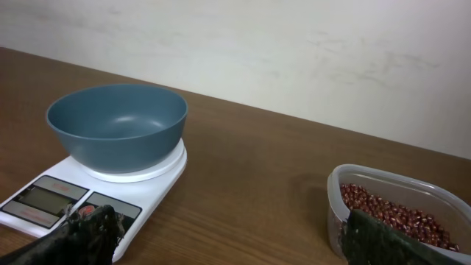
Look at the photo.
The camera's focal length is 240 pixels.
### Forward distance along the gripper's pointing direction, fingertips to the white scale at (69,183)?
The remaining forward travel before the fingers are even with the white scale at (69,183) is 0.167 m.

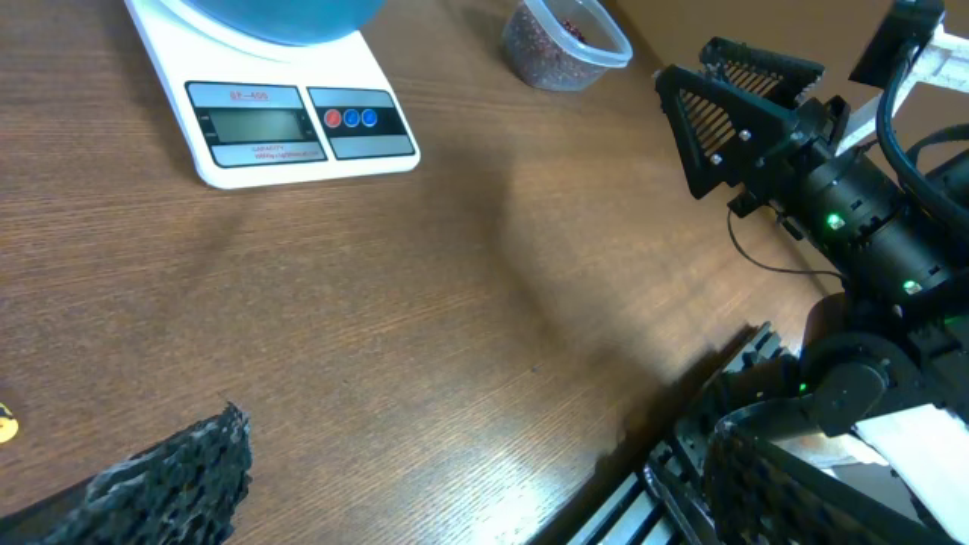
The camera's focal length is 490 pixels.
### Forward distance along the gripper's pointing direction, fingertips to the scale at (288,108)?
The remaining forward travel before the fingers are even with the scale at (288,108) is 0.250 m.

